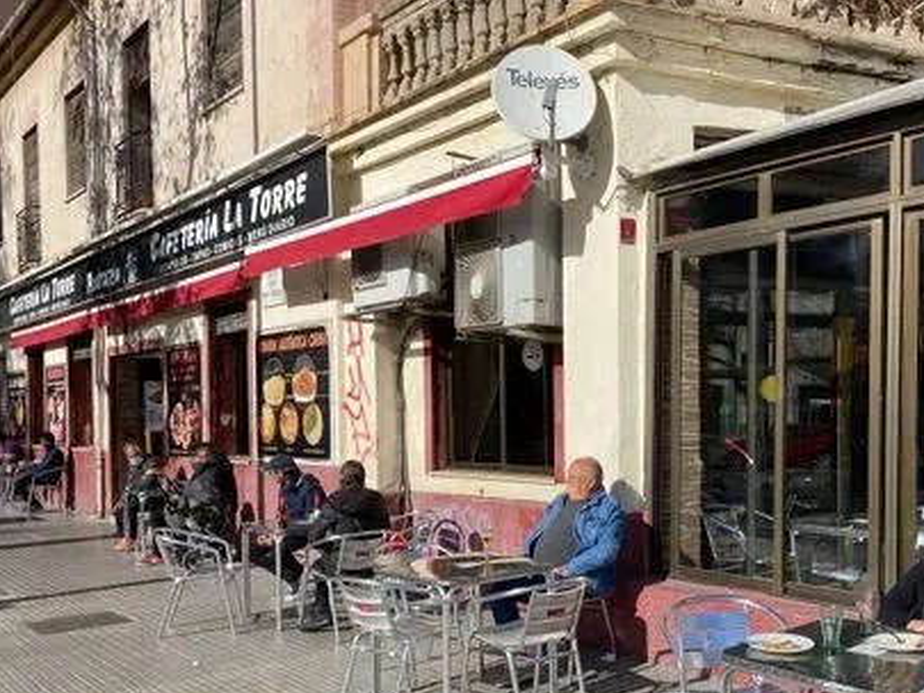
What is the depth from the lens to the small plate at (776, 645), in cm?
397.4
